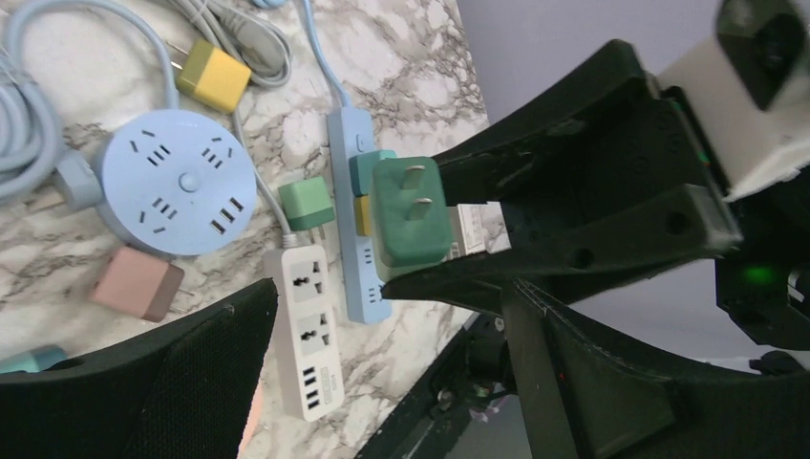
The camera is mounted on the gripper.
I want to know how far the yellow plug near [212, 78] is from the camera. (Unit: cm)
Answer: 31.9 cm
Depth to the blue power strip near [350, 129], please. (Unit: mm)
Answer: 433 mm
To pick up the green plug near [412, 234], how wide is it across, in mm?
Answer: 30 mm
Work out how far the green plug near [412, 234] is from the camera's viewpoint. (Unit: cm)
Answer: 15.8 cm
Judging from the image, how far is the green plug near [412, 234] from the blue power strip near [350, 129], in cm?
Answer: 30.3 cm
